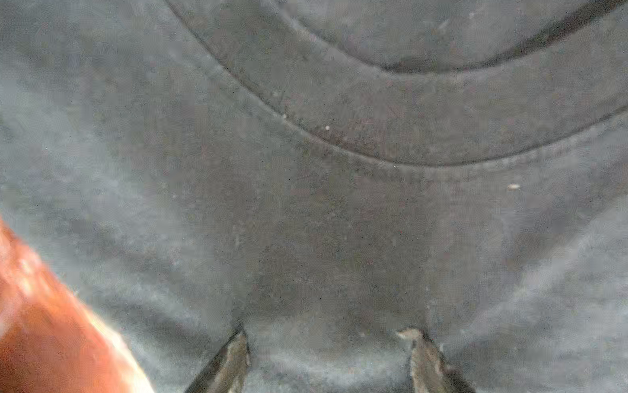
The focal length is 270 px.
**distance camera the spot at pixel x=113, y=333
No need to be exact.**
4 in

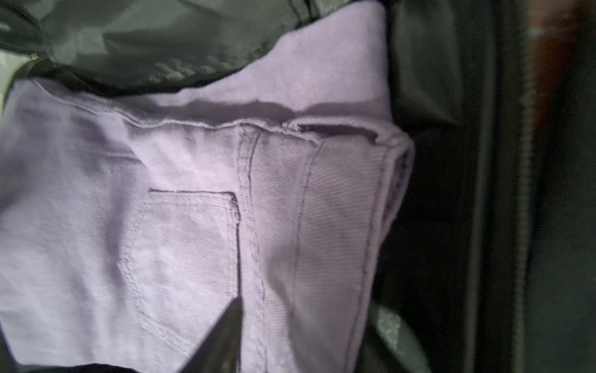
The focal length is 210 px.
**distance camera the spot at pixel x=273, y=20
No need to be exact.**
4 in

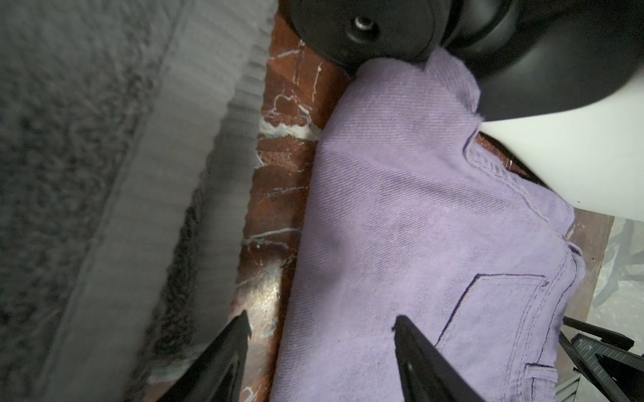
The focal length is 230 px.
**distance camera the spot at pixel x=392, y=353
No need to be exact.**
6 in

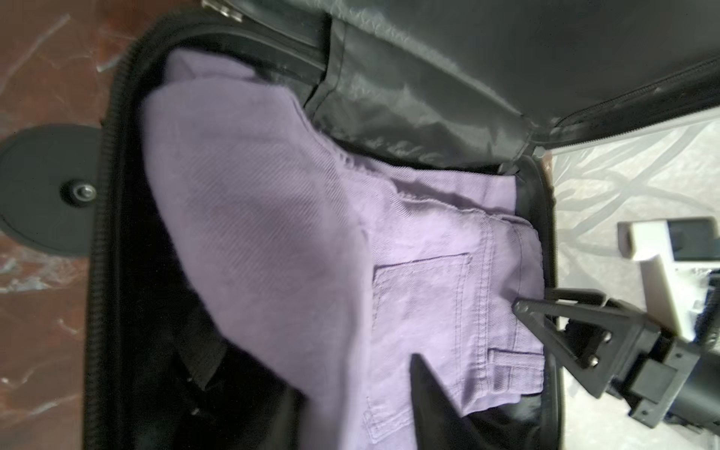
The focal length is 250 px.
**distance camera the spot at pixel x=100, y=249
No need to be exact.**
3 in

